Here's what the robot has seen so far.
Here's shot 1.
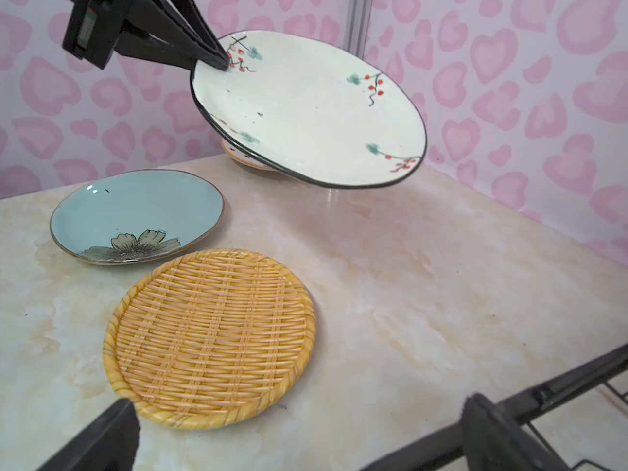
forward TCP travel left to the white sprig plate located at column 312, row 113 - 23 cm
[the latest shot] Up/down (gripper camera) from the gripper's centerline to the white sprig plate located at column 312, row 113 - up
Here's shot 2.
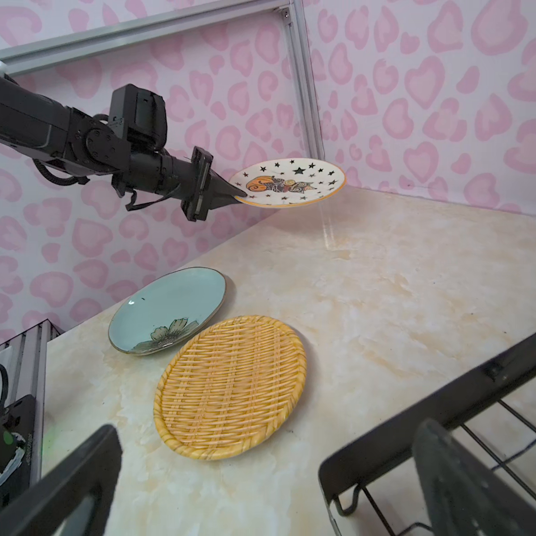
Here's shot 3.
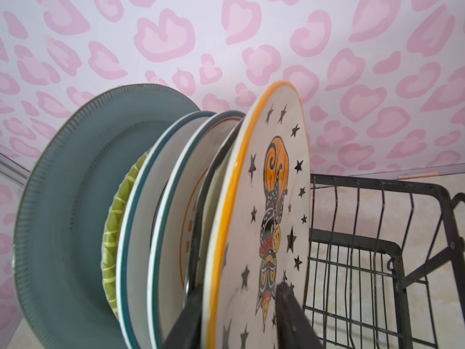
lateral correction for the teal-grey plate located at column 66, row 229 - 10 cm to the left
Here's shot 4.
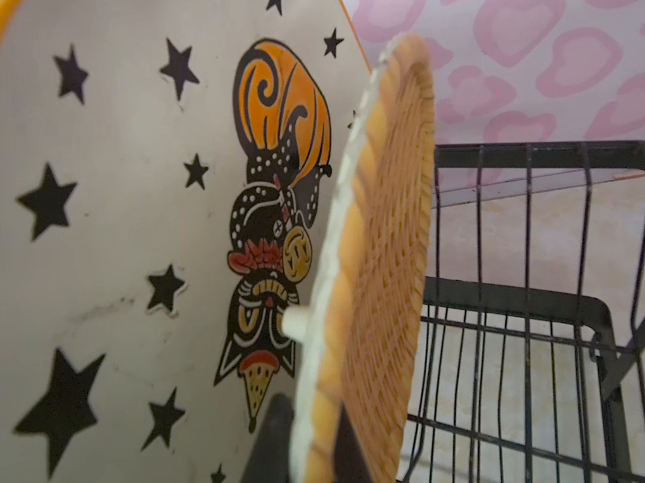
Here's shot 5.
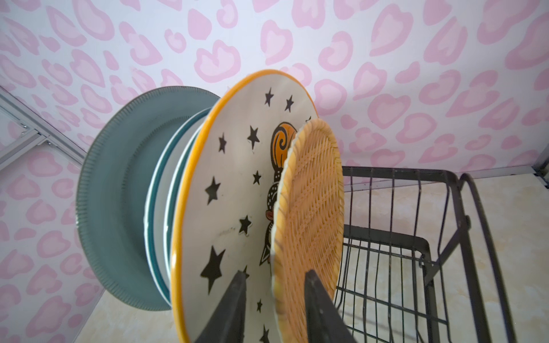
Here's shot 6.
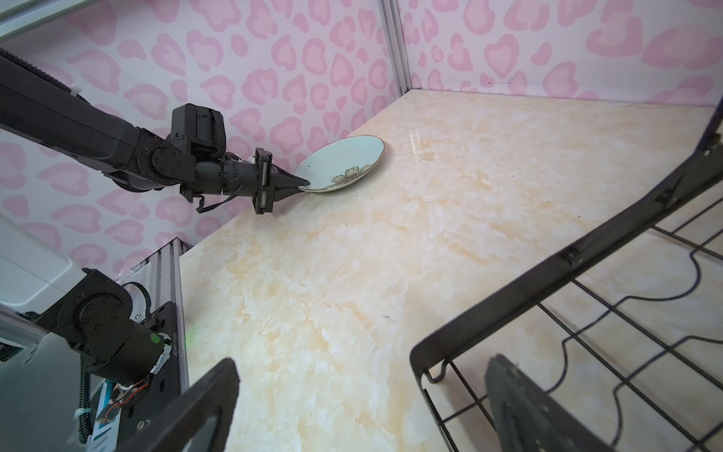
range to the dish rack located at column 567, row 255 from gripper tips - 19 cm
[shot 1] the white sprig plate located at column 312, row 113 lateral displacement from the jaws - 2 cm to the right
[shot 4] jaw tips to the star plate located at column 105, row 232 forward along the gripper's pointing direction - 2 cm
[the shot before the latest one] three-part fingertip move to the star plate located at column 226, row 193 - 3 cm to the left, then 2 cm up, then 4 cm forward
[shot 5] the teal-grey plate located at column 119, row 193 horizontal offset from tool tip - 12 cm to the left
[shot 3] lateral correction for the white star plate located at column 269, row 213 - right
